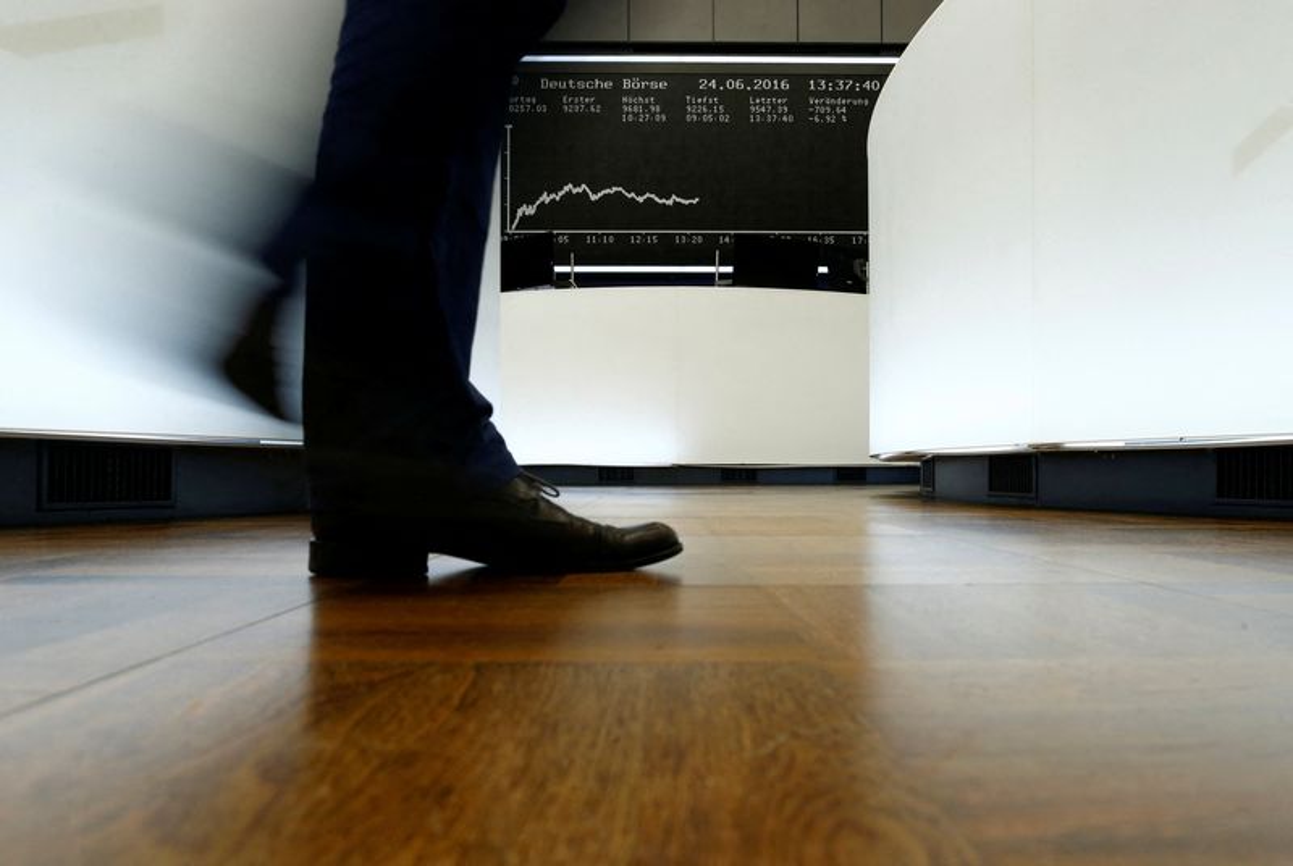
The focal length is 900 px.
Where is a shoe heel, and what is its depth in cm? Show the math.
Position in the image: (367, 559)
Edge pixels: (311, 558), (425, 561)
Size in the image = √((425 - 311)² + (561 - 558)²) = 114 px
True size ≈ 9.3 cm
Distance = focal length · true size / size in the image = 900 · 9.3 / 114 = 73.4 cm
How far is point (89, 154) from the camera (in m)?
1.029
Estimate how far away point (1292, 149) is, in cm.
100.7
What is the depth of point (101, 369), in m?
1.052
